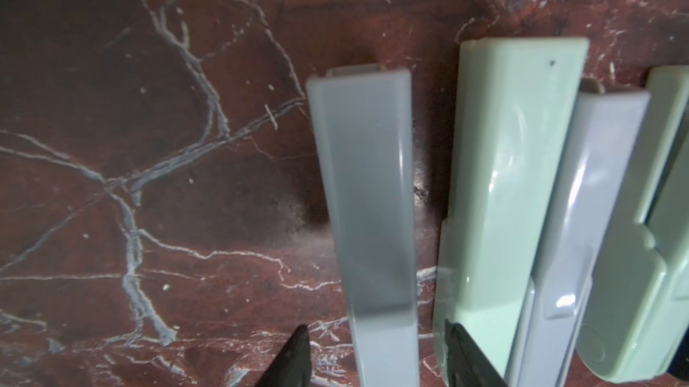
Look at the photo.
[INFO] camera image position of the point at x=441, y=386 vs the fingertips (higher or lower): lower
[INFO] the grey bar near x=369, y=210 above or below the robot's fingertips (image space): above
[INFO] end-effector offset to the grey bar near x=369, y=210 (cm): left 0.3 / up 4.1 / forward 1.1
